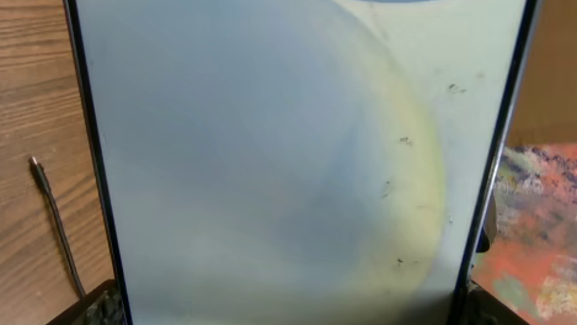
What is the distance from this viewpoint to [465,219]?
0.266 feet

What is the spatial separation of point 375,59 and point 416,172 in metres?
0.023

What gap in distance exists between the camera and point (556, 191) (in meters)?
0.904

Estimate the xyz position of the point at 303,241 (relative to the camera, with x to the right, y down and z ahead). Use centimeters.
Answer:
(0.3, 1.6, 8.3)

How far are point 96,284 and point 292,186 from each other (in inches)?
14.56

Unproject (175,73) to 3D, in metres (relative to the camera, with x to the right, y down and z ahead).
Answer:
(-0.020, -0.016, 0.069)

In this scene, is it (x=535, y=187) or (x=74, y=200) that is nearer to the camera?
(x=74, y=200)

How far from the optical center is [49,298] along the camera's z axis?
34.4cm

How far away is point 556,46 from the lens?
2.599ft

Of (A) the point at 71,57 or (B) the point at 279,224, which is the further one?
(A) the point at 71,57

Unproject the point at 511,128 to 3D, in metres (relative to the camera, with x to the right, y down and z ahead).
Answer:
(0.488, -0.074, 0.893)

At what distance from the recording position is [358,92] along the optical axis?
7.1 centimetres

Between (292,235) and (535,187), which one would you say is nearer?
(292,235)

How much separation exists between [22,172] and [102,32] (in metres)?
0.330

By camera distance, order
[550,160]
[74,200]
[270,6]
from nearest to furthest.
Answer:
[270,6]
[74,200]
[550,160]

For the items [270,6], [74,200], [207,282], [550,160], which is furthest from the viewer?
[550,160]

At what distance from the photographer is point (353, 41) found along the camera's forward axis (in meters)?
0.068

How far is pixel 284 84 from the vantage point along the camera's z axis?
70mm

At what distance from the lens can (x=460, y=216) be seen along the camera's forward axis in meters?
0.081

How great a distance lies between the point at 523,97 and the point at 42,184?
894mm

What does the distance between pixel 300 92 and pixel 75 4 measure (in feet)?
0.132

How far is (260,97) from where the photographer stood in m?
0.071

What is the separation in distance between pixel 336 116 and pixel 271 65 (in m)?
0.015
